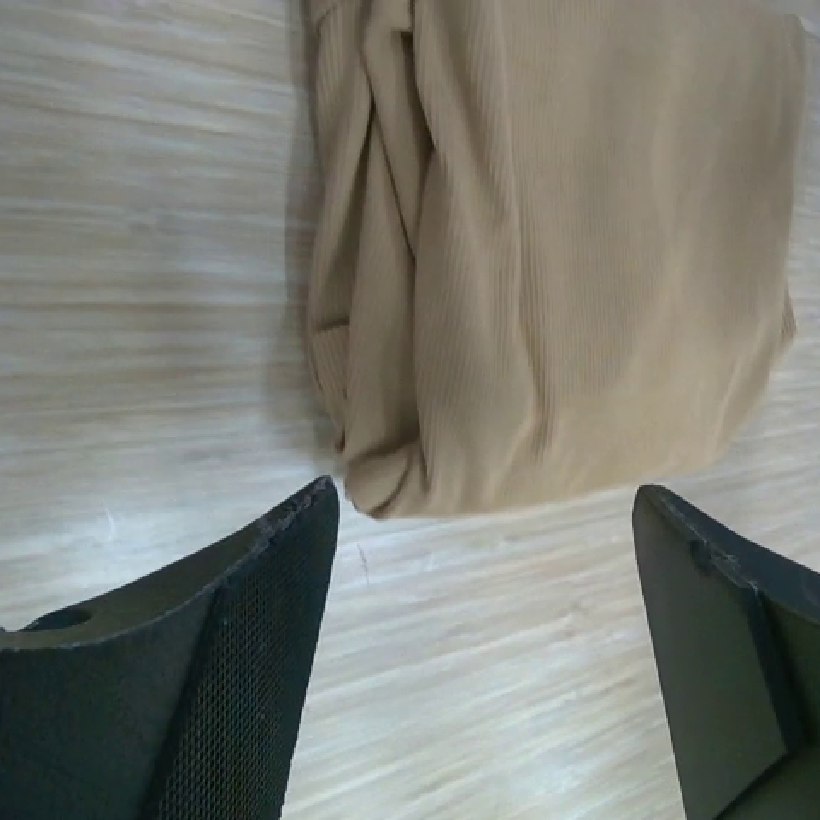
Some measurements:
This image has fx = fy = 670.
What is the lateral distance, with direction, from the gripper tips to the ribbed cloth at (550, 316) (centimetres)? right by 1.7
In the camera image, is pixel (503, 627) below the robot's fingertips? yes
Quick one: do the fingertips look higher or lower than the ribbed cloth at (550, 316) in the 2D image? lower
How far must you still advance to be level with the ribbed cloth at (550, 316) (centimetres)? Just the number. 6.5
